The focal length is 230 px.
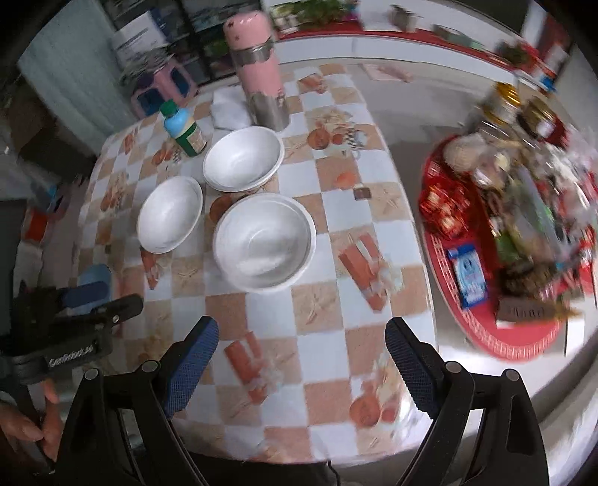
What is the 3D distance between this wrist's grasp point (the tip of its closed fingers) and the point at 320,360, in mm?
175

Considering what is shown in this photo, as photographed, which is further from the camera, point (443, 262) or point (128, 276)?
point (443, 262)

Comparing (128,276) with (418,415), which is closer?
(418,415)

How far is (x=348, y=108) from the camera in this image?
1.226ft

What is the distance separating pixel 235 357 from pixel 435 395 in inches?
10.91

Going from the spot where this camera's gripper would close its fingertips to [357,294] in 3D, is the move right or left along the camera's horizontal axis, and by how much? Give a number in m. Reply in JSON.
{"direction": "right", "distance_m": 0.071}

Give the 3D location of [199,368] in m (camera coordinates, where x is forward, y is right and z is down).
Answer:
(0.090, -0.047, 0.052)

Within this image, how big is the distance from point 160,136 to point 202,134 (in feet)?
0.580

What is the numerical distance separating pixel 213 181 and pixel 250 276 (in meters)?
0.149

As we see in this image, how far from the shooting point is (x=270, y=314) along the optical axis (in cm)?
29.6

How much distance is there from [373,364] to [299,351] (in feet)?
0.321

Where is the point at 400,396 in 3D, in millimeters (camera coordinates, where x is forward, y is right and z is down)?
(241, 129, 185)

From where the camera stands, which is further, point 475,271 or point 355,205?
point 475,271

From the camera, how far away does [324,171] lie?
1.124 ft

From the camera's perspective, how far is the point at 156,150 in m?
0.412

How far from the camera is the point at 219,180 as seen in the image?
0.334 meters

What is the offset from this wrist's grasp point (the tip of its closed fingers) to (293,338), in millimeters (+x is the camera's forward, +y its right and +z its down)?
(155, -12, 70)

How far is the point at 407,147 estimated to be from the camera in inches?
39.02

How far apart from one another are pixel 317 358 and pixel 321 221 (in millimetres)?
186

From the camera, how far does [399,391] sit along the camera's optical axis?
243 millimetres

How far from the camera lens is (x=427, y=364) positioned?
7.2cm

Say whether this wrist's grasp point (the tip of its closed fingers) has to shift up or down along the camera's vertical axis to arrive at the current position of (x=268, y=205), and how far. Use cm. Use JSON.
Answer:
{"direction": "up", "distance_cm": 10.4}

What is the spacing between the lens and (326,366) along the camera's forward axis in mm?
269

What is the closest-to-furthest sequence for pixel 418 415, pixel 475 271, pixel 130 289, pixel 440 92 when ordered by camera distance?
1. pixel 418 415
2. pixel 130 289
3. pixel 475 271
4. pixel 440 92

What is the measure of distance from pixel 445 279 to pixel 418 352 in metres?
0.481

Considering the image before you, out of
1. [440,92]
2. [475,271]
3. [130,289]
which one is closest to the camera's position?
[130,289]

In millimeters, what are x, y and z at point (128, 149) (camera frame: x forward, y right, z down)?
(431, -455, -280)
